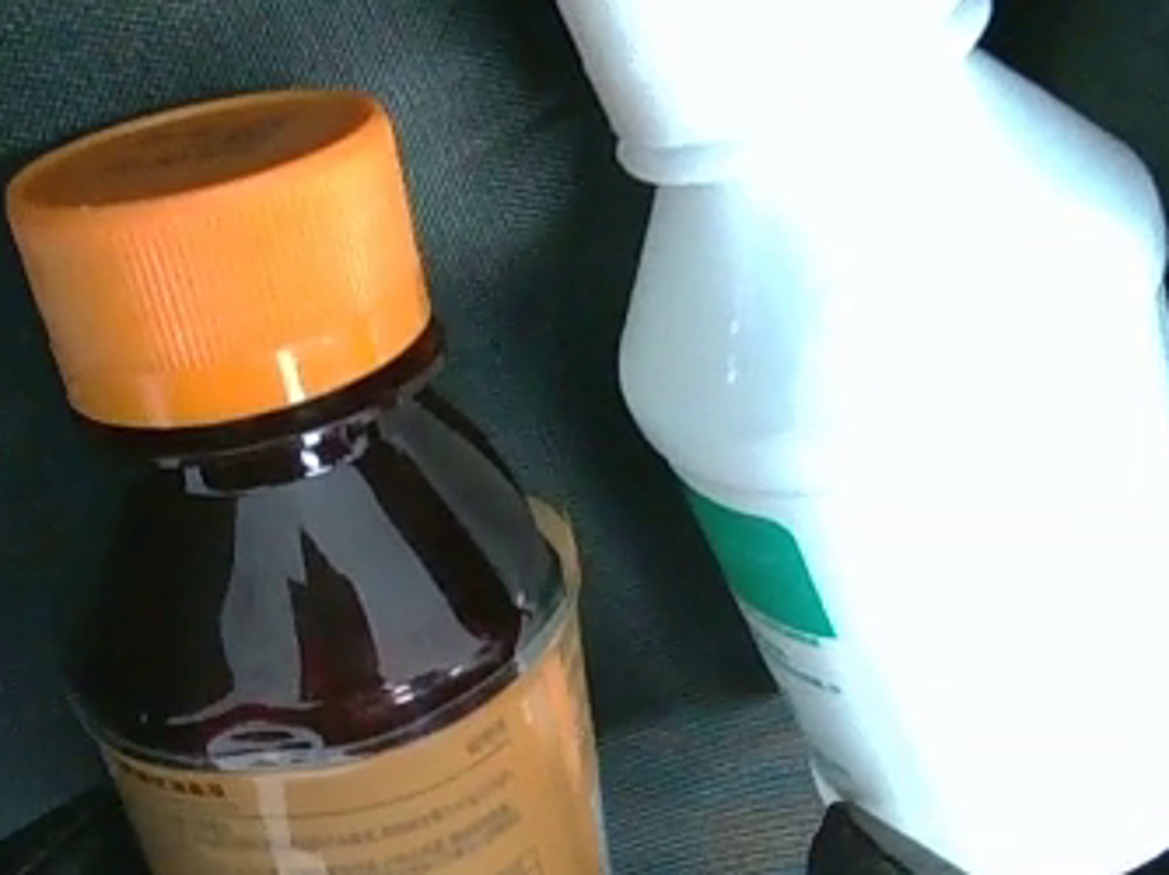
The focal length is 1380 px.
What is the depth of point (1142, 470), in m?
0.11
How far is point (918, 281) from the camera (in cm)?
10.2
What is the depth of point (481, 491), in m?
0.11
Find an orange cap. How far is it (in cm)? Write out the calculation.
Position in the image: (222, 260)
Edge pixels: (41, 305), (408, 214)
Span in the image = sqrt((408 - 41)^2 + (305 - 214)^2) = 378 px
Physical span ≈ 2.7 cm
Distance from the camera = focal length * physical span / span in the image = 1380 * 2.7 / 378 = 9.9 cm
